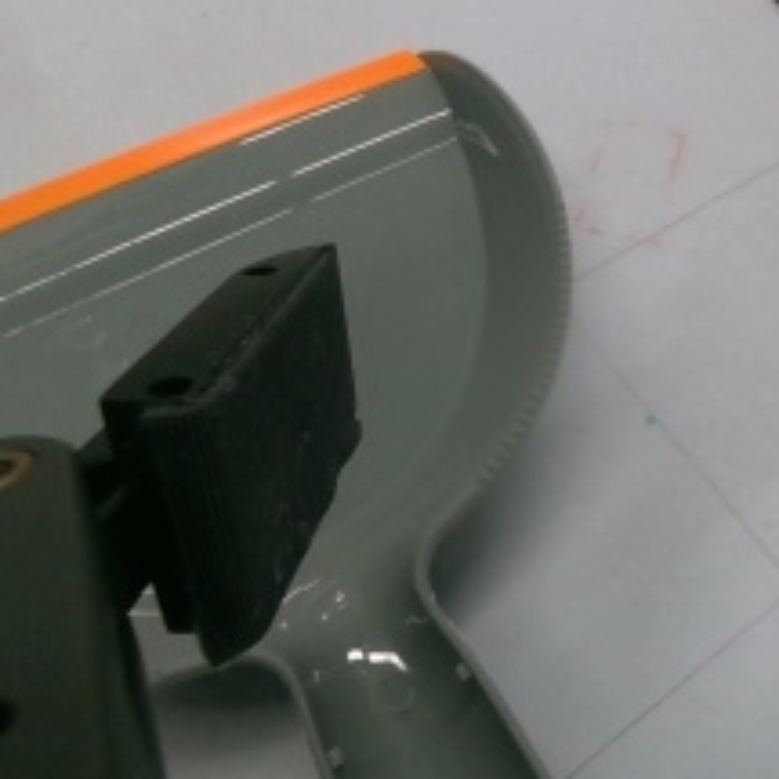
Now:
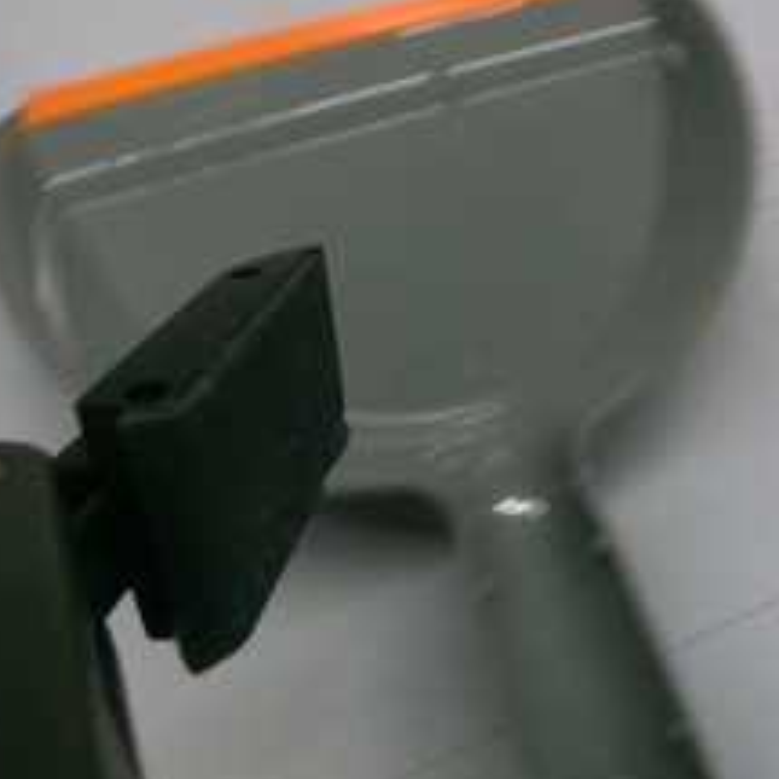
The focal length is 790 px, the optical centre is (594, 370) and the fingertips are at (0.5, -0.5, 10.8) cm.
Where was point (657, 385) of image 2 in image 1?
[502, 481]
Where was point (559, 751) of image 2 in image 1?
out of view
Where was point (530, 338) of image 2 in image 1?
[364, 460]
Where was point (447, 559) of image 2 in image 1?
[292, 734]
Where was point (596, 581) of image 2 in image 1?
[470, 714]
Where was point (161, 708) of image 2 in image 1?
out of view
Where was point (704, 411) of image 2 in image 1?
[568, 494]
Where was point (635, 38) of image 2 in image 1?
[442, 126]
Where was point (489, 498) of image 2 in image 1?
[328, 654]
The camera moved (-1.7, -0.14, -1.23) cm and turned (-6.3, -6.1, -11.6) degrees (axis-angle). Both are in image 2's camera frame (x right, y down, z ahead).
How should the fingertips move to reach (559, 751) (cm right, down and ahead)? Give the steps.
Match in image 1: out of view, so can't triangulate
Depth ≈ 15.8 cm
Right of the camera = (x − centre x) × depth ÷ focal length = (559 − 594) × 15.8 ÷ 790 = -0.7 cm
Down from the camera = (y − centre y) × depth ÷ focal length = (751 − 370) × 15.8 ÷ 790 = 7.6 cm
From the fingertips = (right, down, depth) − fingertips = (-0.7, 7.6, 15.8) − (0.5, -0.5, 10.8) = (-1.2, 8.1, 5.0) cm
Is that point where the fingertips would close? no
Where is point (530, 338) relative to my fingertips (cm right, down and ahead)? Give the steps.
Match in image 1: (364, 460)
Lens distortion: small
With the camera's turn undone = (364, 460) rotated by (6.3, 6.1, 11.6) degrees = (449, 334)
Shift in x = 449 − 530 = -81 px
Pixels from centre = 449 − 594 = -145 px
Depth = (focal length × move right − pixels from centre × move ahead) ÷ shift = (790 × (-1.7) − (-145) × (-1.23)) ÷ (-81) = (-1343 − 178.35) ÷ (-81) = -1521.35 ÷ (-81) = 18.8 cm
Right of the camera = (x − centre x) × depth ÷ focal length = (530 − 594) × 18.8 ÷ 790 = -1.5 cm
Down from the camera = (y − centre y) × depth ÷ focal length = (338 − 370) × 18.8 ÷ 790 = -0.8 cm
From the fingertips = (right, down, depth) − fingertips = (-1.5, -0.8, 18.8) − (0.5, -0.5, 10.8) = (-2.0, -0.3, 8.0) cm
Is that point where the fingertips would close? no
